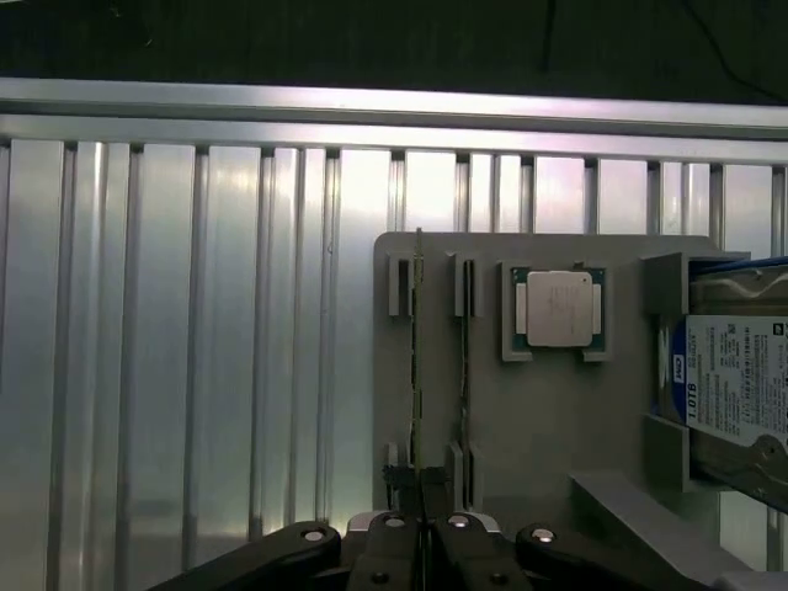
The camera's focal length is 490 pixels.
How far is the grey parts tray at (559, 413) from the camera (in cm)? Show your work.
Actual size ≈ 16.5 cm
Edge pixels: (567, 512), (570, 235)
Size in the image = √((570 - 567)² + (512 - 235)²) = 277 px
Depth = focal length · actual size / size in the image = 490 · 16.5 / 277 = 29.2 cm
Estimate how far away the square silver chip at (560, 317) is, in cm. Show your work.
Actual size ≈ 4.3 cm
Edge pixels: (560, 271), (560, 346)
Size in the image = 346 - 271 = 75 px
Depth = focal length · actual size / size in the image = 490 · 4.3 / 75 = 28.1 cm
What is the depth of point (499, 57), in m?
1.159
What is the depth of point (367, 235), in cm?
29.3
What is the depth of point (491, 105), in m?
0.298
